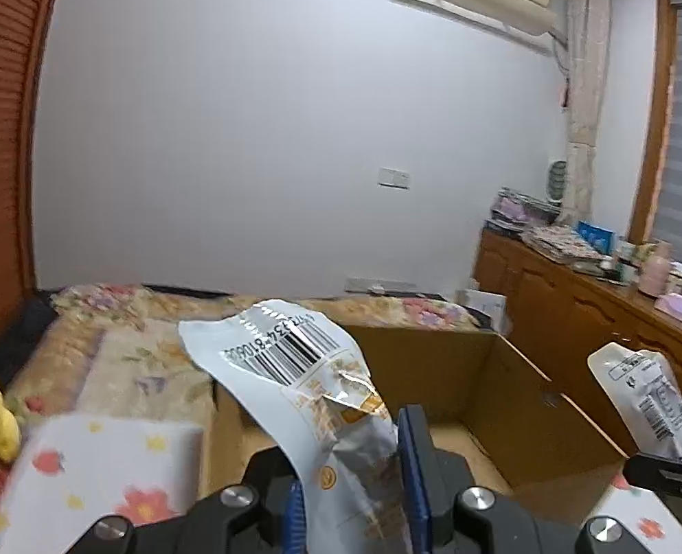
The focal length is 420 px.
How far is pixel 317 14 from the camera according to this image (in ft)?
5.851

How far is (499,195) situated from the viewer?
227.8cm

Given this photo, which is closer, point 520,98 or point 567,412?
point 567,412

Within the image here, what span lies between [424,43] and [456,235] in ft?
3.605

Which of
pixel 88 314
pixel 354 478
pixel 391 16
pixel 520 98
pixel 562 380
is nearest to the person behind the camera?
pixel 354 478

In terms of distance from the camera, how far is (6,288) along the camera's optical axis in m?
0.838

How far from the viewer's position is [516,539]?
59mm

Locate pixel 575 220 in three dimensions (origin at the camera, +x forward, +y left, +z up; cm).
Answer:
(195.0, -121.4, 31.7)

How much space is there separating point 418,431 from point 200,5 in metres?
2.167

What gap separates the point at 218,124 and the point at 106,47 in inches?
29.07

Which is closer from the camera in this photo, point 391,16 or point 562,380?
point 562,380

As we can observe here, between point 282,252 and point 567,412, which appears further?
point 282,252

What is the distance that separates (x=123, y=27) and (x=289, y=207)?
129.6 cm

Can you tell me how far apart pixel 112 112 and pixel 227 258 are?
97.0cm

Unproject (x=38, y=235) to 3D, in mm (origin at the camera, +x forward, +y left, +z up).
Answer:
(1809, 1605, 249)

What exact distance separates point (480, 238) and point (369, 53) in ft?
4.027

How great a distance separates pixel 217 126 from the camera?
73.97 inches

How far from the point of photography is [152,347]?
103.2cm

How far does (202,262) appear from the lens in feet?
6.858

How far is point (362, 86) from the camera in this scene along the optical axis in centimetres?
196.1

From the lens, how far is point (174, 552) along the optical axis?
60 millimetres

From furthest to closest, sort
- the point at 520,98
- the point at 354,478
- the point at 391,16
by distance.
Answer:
the point at 520,98
the point at 391,16
the point at 354,478

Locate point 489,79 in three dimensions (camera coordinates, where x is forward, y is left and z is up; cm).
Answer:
(207.6, -80.9, 112.3)
